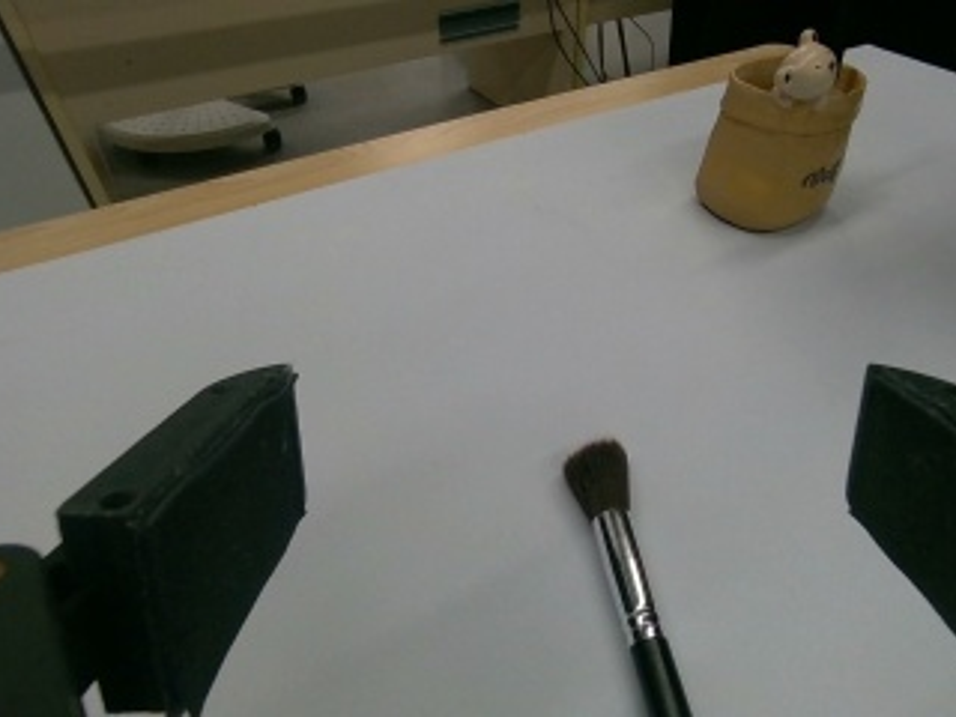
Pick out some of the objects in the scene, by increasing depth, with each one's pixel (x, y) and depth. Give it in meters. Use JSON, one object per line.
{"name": "black makeup brush", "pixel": [596, 473], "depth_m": 0.239}
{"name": "small white plush toy", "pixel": [808, 73], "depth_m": 0.315}
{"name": "tan fabric pouch", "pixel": [766, 165], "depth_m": 0.357}

